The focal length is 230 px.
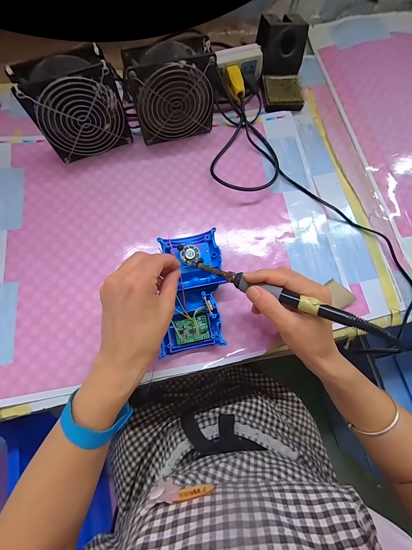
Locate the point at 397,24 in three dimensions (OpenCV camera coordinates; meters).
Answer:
(0.389, -0.508, 0.477)

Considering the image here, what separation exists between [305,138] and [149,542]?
21.58 inches

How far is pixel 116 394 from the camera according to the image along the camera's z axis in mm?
208

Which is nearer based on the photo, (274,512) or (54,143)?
(274,512)

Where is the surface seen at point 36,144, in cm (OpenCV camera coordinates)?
(-28.3, -21.8, 39.2)

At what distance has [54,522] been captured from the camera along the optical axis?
7.74 inches

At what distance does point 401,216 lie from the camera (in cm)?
38.5

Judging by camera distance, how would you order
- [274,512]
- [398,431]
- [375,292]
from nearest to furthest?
[274,512], [398,431], [375,292]

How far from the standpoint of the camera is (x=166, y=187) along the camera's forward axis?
0.381 metres

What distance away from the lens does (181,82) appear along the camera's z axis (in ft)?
1.058

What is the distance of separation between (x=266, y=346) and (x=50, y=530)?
0.878 ft

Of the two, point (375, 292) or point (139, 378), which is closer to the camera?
point (139, 378)

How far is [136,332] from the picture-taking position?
208 mm

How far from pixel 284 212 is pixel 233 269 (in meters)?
0.130

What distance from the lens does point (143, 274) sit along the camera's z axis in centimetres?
21.3

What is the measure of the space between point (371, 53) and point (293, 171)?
0.323 metres

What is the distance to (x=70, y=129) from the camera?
340mm

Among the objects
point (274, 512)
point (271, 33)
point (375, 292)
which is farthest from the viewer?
point (271, 33)

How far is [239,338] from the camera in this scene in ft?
1.055

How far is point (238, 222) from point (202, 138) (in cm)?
17.2

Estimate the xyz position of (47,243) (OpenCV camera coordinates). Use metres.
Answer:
(-0.235, -0.047, 0.349)

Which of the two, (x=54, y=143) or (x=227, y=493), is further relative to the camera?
(x=54, y=143)

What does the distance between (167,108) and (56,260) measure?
0.916ft
